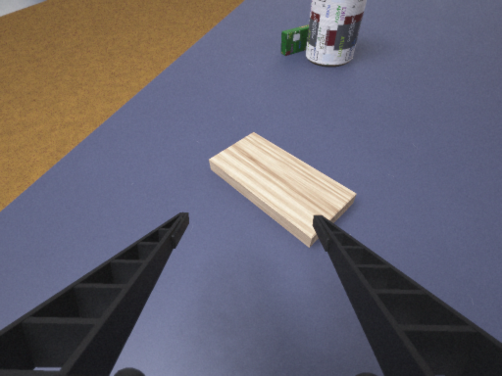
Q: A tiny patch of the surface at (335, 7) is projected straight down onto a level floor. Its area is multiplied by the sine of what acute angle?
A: 0°
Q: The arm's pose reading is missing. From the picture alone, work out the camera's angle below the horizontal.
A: 48°
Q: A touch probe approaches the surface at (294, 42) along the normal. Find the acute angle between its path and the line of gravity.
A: 90°
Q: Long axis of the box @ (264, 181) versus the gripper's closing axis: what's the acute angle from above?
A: 45°
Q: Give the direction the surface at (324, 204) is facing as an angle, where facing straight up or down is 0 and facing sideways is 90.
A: 0°
